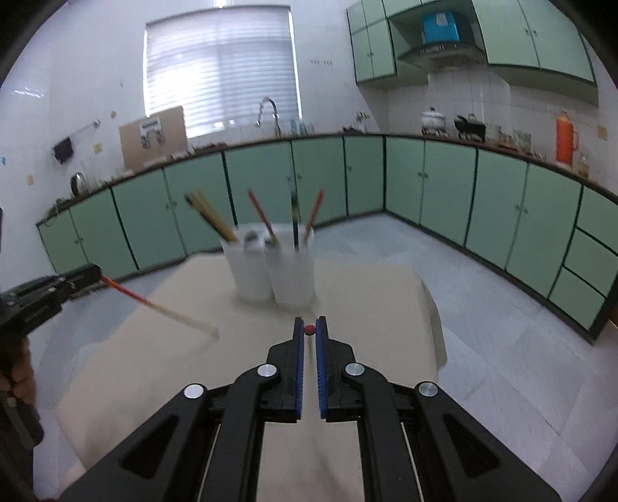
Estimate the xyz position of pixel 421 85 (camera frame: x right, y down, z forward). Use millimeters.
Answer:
(1136, -1789, 1677)

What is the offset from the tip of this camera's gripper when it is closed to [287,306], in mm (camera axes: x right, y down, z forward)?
(-38, 39, 278)

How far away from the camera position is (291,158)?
1608 mm

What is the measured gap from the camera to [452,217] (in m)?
1.450

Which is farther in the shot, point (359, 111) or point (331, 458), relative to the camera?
point (359, 111)

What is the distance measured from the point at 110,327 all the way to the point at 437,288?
6.480 ft

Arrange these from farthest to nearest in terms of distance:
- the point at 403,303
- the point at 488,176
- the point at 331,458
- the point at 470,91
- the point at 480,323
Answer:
the point at 470,91, the point at 488,176, the point at 480,323, the point at 403,303, the point at 331,458

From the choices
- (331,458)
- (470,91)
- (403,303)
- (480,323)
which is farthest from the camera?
(470,91)

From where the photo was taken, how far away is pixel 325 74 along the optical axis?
6.053 feet

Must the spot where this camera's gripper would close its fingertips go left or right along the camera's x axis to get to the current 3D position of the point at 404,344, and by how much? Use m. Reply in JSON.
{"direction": "right", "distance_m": 0.139}

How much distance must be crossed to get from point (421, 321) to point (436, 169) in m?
1.536

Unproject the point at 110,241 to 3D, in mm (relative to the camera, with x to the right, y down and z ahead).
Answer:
(-1499, -160, 1321)

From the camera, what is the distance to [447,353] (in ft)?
2.648

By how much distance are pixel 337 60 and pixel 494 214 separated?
6.984 feet

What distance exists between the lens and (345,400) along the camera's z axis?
0.070 meters

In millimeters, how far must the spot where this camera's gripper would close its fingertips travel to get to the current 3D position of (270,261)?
244

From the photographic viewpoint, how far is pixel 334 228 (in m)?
1.977

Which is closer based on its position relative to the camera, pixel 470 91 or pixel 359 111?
pixel 470 91

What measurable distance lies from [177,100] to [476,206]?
249.7 centimetres

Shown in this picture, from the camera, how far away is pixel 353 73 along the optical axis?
192.1cm

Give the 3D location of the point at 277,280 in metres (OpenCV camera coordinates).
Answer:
(-0.051, 0.028, 0.381)

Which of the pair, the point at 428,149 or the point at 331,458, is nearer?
the point at 331,458

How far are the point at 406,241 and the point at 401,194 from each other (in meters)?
0.503

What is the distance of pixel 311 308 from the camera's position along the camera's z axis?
40.5cm

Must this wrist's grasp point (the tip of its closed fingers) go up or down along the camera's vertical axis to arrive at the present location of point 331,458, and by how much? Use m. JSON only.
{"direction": "down", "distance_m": 0.169}

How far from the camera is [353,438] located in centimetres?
20.5

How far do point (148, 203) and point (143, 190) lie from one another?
104 millimetres
